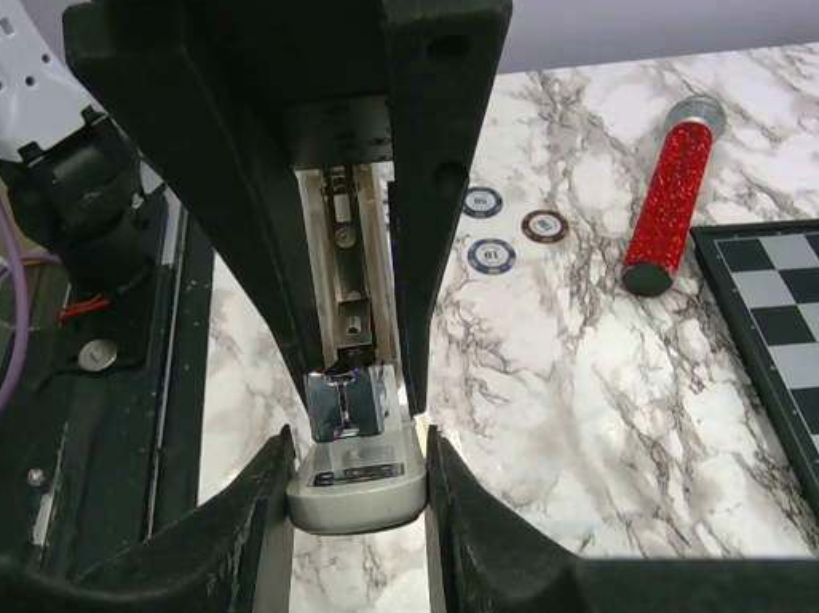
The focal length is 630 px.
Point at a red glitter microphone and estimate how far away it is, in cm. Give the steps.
Pixel: (695, 123)
Endpoints: (650, 187), (695, 203)
Apparent size = sqrt((695 - 650)^2 + (203 - 187)^2) = 48 px
True size ≈ 3.8 cm
Distance = focal length * true size / apparent size = 630 * 3.8 / 48 = 49.9 cm
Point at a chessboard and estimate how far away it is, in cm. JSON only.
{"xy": [805, 288], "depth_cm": 46.4}
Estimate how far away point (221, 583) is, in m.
0.08
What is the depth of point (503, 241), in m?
0.54
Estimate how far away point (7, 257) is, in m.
0.55
